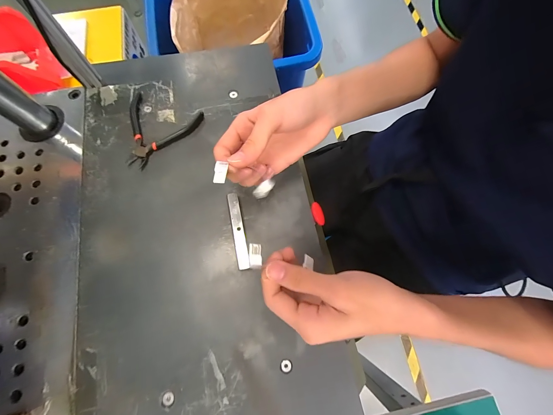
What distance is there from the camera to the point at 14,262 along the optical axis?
303 millimetres

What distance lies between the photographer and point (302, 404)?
27.2cm

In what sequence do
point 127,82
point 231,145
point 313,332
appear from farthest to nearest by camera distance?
point 127,82 > point 231,145 > point 313,332

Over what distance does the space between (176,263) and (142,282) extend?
0.144 ft

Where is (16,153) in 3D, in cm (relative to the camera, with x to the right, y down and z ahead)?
(-36.6, -7.6, 34.7)

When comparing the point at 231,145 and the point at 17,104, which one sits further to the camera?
the point at 17,104

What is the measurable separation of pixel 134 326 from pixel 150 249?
0.09 m

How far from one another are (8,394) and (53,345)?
60 mm

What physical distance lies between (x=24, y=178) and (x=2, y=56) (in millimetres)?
303

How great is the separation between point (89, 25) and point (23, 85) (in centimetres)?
20.2

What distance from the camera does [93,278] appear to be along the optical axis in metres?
0.29

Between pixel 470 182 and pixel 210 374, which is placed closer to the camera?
pixel 210 374

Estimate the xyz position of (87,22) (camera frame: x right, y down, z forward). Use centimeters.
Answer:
(-38.4, -37.4, 49.9)

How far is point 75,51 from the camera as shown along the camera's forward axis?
0.34 metres

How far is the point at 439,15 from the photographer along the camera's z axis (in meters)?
0.32

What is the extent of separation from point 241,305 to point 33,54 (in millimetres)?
591

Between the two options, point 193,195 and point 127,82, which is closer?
point 193,195

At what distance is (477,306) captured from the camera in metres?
0.27

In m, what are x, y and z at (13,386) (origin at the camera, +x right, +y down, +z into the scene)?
(-0.281, 0.191, 0.264)

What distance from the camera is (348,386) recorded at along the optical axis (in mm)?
285

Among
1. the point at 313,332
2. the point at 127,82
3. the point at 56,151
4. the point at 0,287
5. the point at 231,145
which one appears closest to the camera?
the point at 313,332

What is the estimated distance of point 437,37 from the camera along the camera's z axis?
0.34m

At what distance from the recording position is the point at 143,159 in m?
0.34
